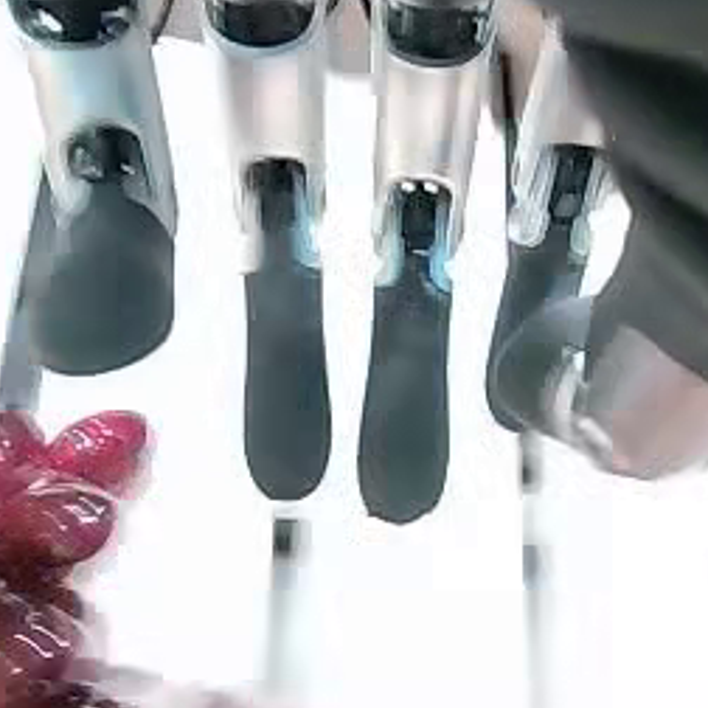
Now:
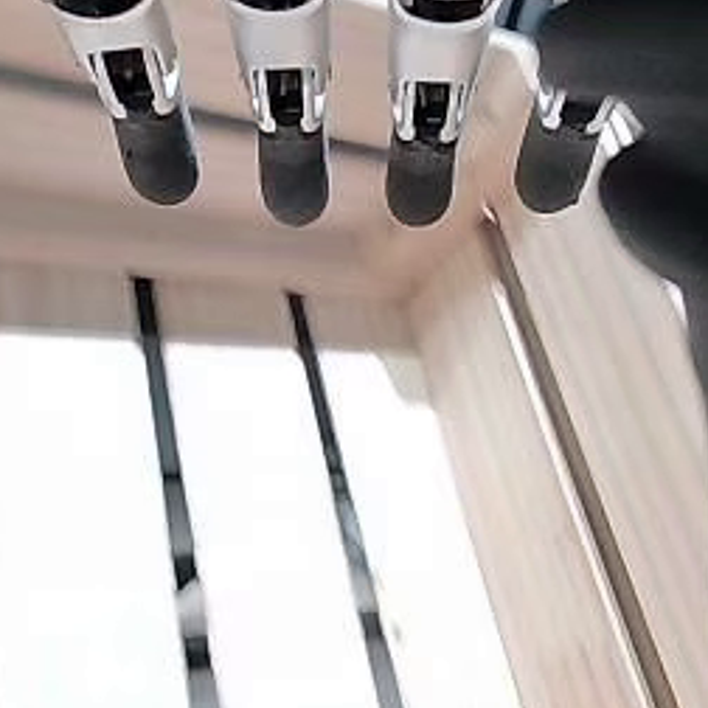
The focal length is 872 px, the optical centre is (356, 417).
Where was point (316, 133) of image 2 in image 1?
moved
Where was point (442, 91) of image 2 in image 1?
moved
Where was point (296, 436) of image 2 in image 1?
hidden
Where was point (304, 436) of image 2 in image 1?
hidden
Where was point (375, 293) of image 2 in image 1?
out of view
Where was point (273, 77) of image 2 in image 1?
moved
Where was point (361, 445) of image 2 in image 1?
out of view
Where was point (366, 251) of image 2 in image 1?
out of view
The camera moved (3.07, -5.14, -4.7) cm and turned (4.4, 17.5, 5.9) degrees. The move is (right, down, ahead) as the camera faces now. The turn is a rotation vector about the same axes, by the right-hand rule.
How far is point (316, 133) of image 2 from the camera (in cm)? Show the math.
Match in image 1: it moved, so can't triangulate
Depth by eye ≈ 16.6 cm
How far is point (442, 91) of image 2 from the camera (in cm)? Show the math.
Match in image 1: it moved, so can't triangulate
Depth by eye ≈ 15.2 cm
